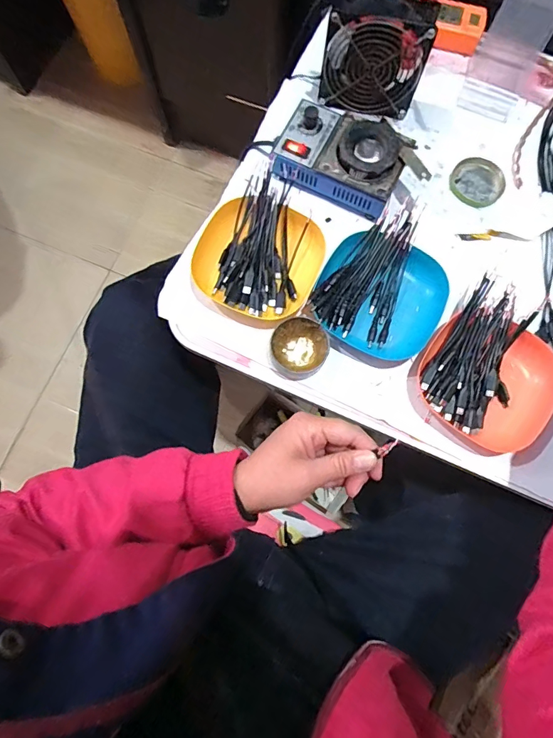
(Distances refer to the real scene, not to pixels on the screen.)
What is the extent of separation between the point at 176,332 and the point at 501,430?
1.224 ft

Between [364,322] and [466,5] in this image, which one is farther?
[466,5]

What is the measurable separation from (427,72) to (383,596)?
0.677m

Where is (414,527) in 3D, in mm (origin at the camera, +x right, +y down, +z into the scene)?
(176, 201, 538)

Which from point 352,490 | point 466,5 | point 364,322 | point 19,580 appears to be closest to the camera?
point 19,580

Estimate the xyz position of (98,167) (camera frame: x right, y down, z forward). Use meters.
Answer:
(-0.591, -0.668, 1.405)

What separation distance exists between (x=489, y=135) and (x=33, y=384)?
1.009 metres

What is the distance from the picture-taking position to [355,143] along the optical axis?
19.29 inches

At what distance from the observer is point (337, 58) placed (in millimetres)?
510

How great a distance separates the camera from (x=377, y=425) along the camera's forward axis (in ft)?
1.518

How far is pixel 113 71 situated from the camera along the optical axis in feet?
4.176

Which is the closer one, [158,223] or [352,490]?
[352,490]

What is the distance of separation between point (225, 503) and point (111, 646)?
0.130 meters

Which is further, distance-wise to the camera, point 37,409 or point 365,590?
point 37,409

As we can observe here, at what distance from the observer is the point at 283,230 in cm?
49.7

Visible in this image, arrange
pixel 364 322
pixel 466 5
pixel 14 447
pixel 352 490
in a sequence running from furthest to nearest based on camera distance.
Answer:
pixel 14 447
pixel 466 5
pixel 364 322
pixel 352 490

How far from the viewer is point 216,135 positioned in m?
1.100

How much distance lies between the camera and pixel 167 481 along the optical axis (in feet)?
1.156

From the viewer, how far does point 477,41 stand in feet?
1.920

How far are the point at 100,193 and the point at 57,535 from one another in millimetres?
1355

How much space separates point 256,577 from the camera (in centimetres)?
41.7

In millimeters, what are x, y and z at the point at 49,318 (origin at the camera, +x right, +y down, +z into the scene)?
(-528, -118, 987)

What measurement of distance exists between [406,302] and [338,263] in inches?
3.60
